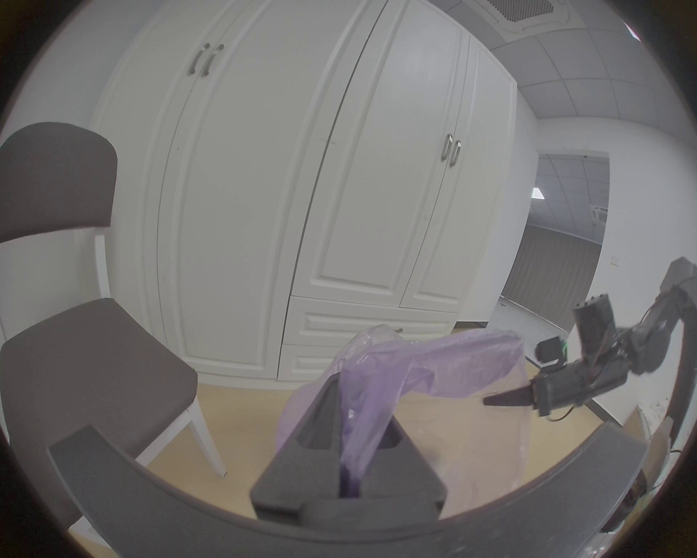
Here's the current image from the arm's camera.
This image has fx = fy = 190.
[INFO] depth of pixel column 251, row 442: 44.1 centimeters.
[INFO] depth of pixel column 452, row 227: 64.6 centimeters.
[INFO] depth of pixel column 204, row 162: 34.3 centimeters.
